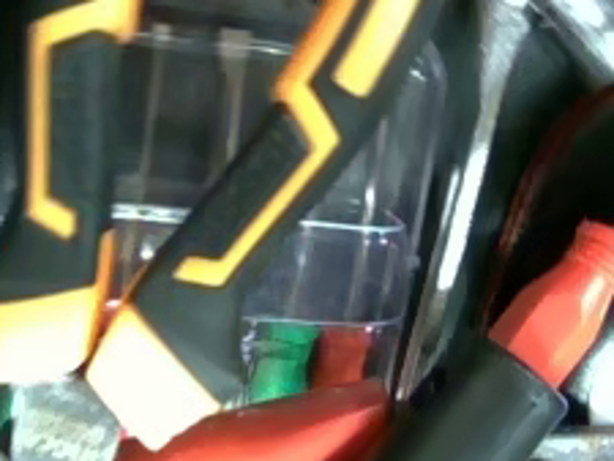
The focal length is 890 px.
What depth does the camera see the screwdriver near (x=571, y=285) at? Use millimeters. 135 millimeters.
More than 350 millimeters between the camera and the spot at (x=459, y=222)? No.
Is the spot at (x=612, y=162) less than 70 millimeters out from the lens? No.
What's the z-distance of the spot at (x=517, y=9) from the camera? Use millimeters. 150 millimeters.
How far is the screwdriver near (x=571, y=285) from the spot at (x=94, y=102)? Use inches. 2.9 inches.
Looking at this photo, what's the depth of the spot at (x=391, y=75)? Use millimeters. 115 millimeters.
